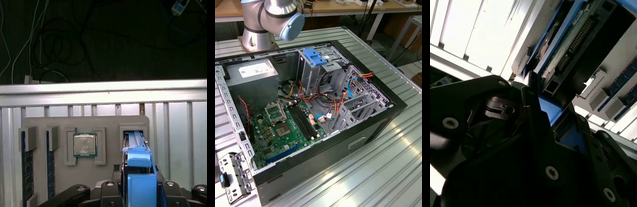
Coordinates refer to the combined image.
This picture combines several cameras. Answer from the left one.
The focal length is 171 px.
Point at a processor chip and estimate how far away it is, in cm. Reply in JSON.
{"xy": [84, 145], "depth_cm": 26.6}
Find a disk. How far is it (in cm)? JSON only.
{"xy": [134, 141], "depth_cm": 19.1}
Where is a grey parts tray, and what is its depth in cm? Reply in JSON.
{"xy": [104, 123], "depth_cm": 27.8}
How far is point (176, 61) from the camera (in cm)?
112.1
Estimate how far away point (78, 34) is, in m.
1.116
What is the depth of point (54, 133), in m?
0.265
